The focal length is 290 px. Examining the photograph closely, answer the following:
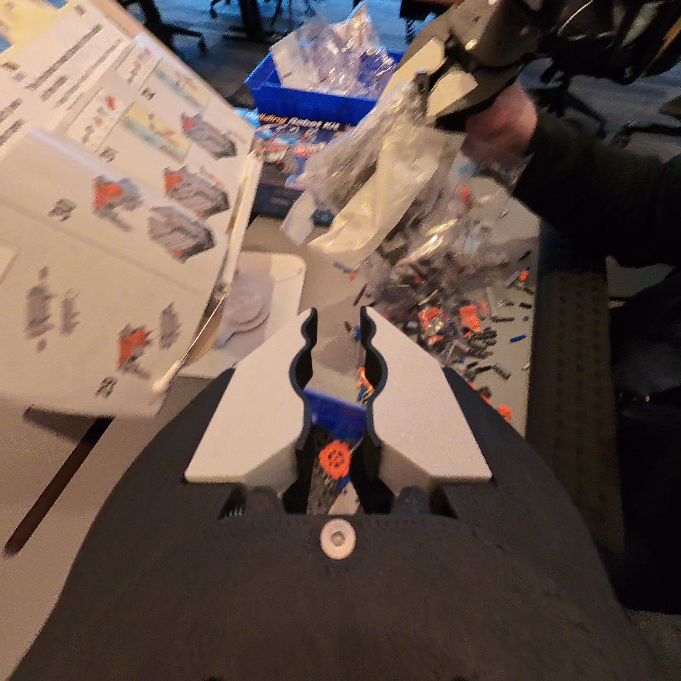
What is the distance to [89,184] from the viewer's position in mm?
185

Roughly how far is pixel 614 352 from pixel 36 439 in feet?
2.578

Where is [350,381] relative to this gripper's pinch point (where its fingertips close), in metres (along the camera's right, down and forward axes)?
(0.014, 0.072, 0.239)

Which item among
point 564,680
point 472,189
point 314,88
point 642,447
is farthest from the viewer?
point 314,88

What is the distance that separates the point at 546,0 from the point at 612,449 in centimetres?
43.3

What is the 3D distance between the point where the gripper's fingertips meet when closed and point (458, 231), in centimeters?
23.9

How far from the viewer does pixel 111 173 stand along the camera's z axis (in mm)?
199

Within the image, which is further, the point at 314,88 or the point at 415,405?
the point at 314,88

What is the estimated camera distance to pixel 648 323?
38.1 cm

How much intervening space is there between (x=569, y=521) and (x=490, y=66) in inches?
12.97

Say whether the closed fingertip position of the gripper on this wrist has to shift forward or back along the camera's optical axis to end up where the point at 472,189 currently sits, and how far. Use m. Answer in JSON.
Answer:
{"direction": "forward", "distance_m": 0.151}

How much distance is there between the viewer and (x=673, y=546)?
0.355 m

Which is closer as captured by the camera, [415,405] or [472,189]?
[415,405]

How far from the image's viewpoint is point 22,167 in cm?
16.3

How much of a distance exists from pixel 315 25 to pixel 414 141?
517 millimetres

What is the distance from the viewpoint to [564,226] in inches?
16.37

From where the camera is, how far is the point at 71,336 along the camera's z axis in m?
0.175

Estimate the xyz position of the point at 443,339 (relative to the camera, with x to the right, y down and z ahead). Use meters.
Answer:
(0.149, -0.001, 0.414)

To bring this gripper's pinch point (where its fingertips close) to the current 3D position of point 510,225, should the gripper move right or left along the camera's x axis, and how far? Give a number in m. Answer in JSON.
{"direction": "right", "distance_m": 0.311}

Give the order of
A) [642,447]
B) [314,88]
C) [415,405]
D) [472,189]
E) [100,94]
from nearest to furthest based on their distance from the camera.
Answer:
[415,405] < [100,94] < [472,189] < [642,447] < [314,88]

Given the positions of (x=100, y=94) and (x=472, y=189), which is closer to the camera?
(x=100, y=94)

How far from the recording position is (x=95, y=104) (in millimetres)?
225

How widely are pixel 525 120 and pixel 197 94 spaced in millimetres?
348

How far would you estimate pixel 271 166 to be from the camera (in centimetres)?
50.6

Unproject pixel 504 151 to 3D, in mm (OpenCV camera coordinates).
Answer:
(164, -188, 286)

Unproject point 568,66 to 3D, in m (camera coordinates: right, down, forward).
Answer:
(1.194, -1.433, 1.495)

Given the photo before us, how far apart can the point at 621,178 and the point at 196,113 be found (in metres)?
0.511
